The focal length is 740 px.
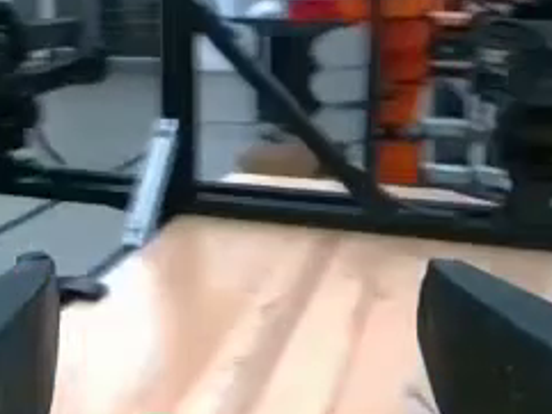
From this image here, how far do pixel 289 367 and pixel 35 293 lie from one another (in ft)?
1.433

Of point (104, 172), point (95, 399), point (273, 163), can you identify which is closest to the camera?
point (95, 399)

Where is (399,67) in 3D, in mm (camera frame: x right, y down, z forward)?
(438, -511, 2757)

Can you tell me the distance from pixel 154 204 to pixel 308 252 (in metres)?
0.164

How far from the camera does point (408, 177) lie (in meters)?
2.817

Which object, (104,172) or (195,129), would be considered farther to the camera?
(104,172)

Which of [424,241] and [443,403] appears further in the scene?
[424,241]

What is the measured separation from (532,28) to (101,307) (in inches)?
15.30

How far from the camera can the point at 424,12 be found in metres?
2.543

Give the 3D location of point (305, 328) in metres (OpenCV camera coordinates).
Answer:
(0.020, 0.089, 0.565)

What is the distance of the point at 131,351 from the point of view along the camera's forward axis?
522 millimetres

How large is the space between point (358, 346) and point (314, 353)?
0.107 ft

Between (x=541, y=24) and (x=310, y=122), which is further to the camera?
(x=310, y=122)

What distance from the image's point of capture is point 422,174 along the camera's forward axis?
2.419 meters

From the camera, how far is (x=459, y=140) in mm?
2356

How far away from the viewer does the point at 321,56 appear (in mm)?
2868

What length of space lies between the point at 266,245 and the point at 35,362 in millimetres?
643

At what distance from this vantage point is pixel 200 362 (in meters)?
0.509

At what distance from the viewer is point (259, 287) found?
2.083 feet

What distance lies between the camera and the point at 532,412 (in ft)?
0.274

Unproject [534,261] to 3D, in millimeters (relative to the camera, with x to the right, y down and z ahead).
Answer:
(229, 48, 713)

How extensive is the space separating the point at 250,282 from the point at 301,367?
143 mm

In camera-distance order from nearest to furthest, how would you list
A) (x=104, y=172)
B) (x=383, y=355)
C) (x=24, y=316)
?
(x=24, y=316) → (x=383, y=355) → (x=104, y=172)
